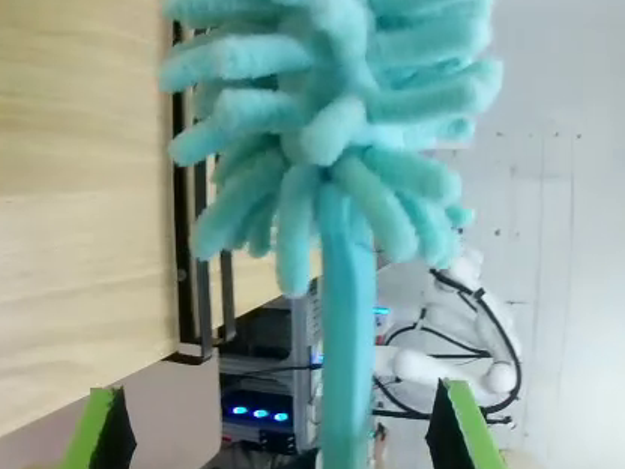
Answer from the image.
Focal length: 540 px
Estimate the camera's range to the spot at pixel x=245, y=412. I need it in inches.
About 83.7 in

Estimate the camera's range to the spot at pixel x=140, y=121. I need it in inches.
About 9.2 in

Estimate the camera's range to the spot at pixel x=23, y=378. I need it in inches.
About 6.8 in

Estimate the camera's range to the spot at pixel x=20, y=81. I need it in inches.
About 6.6 in

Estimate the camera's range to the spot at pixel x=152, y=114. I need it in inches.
About 9.6 in

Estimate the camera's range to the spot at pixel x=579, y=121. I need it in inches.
About 113.9 in

